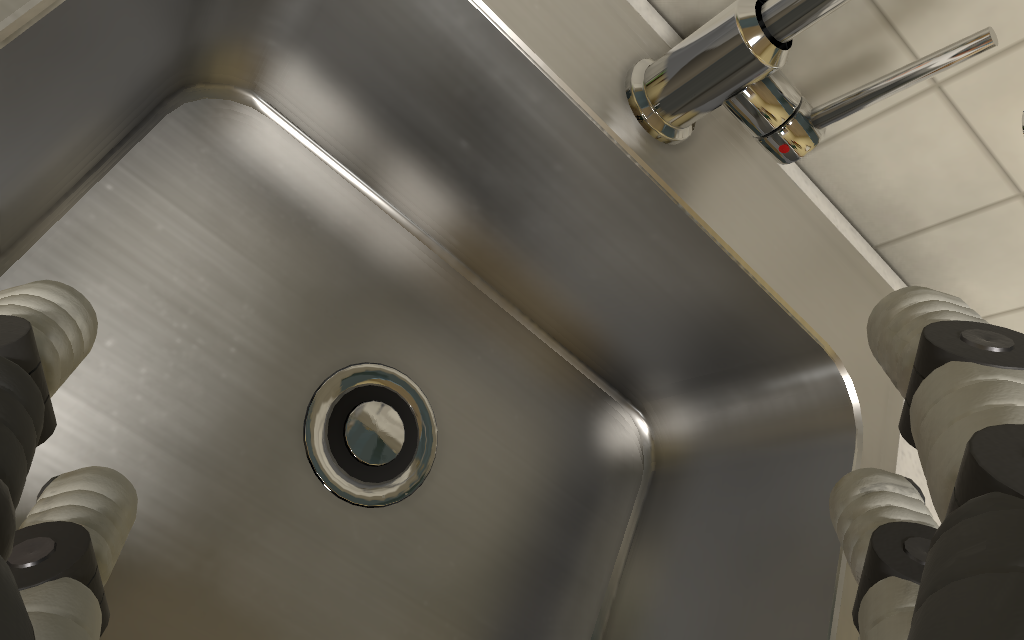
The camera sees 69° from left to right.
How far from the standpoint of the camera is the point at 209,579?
392 millimetres

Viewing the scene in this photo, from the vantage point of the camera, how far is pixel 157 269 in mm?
420

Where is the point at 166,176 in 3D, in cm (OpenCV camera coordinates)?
(-20.4, -8.5, 43.7)

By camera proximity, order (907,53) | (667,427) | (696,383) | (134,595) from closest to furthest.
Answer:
(134,595) → (907,53) → (696,383) → (667,427)

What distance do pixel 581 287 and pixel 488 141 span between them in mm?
127

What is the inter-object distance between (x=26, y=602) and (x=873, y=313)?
0.457ft

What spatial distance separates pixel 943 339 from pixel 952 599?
0.177 ft

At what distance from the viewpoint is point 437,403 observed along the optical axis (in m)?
0.500

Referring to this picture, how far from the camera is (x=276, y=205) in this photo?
0.472 m

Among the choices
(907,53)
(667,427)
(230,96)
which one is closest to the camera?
(907,53)

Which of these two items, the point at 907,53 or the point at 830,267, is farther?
the point at 830,267

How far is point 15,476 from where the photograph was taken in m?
0.084

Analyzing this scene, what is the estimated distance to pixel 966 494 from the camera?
7.6 centimetres

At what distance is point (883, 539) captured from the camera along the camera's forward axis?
12.1 cm

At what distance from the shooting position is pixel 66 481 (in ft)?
0.437

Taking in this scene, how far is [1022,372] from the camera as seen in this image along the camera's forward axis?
0.095 meters

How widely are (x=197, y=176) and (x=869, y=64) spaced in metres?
0.412

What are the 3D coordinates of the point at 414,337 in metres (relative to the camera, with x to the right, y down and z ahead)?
(-0.066, 0.012, 0.504)

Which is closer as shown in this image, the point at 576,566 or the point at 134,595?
the point at 134,595

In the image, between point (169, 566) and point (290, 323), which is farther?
point (290, 323)

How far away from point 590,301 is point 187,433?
0.272 m

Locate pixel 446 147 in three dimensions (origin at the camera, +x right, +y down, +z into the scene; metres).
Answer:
(-0.041, -0.107, 0.461)

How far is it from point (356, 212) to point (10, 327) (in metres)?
0.409
